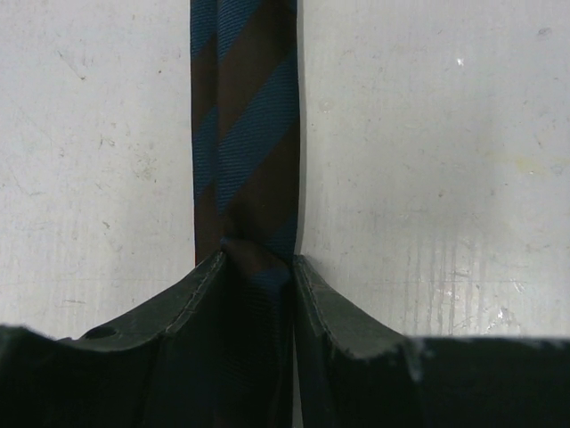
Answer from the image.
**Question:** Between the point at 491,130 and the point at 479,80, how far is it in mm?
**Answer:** 20 mm.

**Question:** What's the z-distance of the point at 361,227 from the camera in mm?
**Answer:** 151 mm.

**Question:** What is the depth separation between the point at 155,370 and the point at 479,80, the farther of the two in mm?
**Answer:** 90 mm.

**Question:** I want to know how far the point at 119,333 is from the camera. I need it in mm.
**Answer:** 71 mm.

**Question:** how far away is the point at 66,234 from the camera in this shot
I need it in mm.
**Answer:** 168 mm.

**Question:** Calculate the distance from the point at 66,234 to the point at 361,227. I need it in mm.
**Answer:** 128 mm.

